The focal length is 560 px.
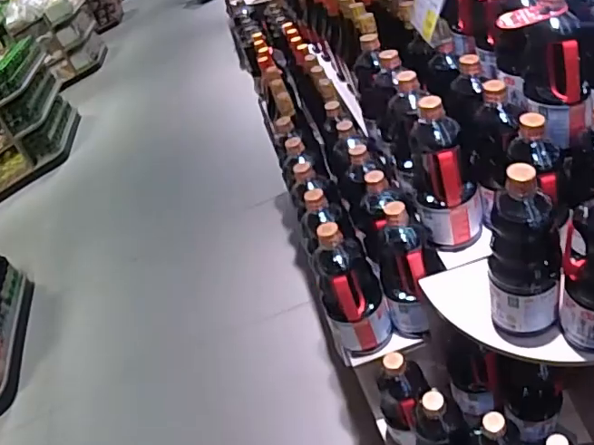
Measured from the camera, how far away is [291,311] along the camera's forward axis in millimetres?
2028

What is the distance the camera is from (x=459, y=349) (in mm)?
887

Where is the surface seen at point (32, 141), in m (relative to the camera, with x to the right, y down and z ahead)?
(-1.888, -0.672, 3.668)

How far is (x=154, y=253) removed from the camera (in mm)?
2554

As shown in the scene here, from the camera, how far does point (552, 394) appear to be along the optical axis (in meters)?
0.800

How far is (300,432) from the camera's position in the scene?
1.723m

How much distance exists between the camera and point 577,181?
737 millimetres

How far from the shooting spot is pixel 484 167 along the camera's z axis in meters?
0.828

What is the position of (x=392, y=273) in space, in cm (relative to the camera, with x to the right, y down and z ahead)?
(15.3, 8.2, 88.5)

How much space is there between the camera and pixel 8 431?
7.024 feet

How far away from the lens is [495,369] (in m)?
0.843

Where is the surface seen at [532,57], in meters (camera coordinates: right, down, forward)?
(0.310, -0.245, 0.707)
